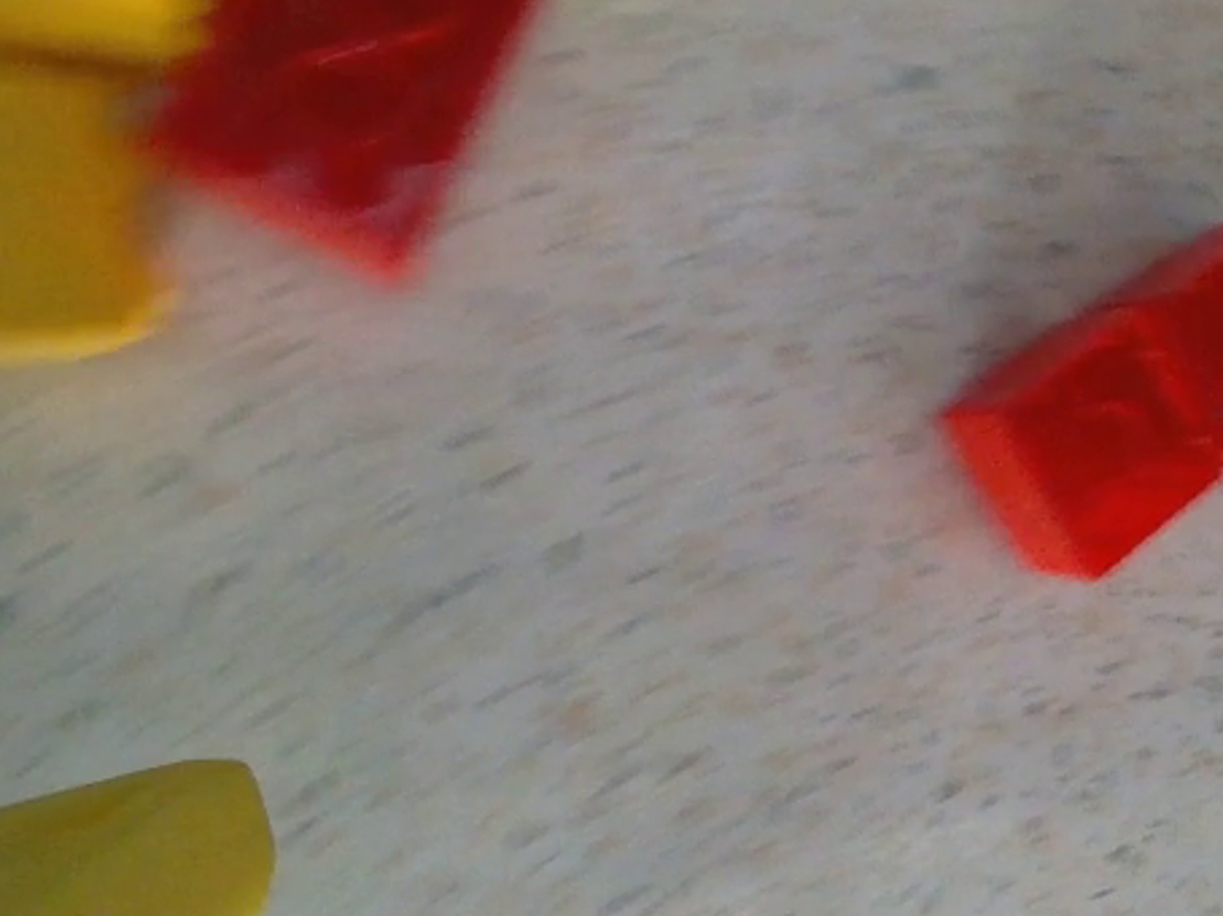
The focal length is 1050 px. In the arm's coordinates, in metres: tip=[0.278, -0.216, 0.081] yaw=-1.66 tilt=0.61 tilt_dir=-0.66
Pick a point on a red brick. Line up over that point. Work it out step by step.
Red brick: at (1157, 389)
Spot straight below the gripper: (617, 675)
Error right in the image ≈ 0.080 m
Error up in the image ≈ 0.043 m
Image right, in the arm's axes = (cos(yaw), sin(yaw)) = (cos(-1.66), sin(-1.66)) = (-0.089, -0.996)
Image up, in the arm's axes = (-sin(yaw), cos(yaw)) = (0.996, -0.089)
Move = error right × image right + error up × image up = 0.080 × (-0.089, -0.996) + 0.043 × (0.996, -0.089) = (0.036, -0.084) m
Goal = tip + move = (0.278, -0.216) + (0.036, -0.084) = (0.314, -0.300) m
Length of the move = √(0.036² + (-0.084)²) = 0.091 m
Already lined up (within 0.02 m)? 0.091 ≥ 0.02, so no
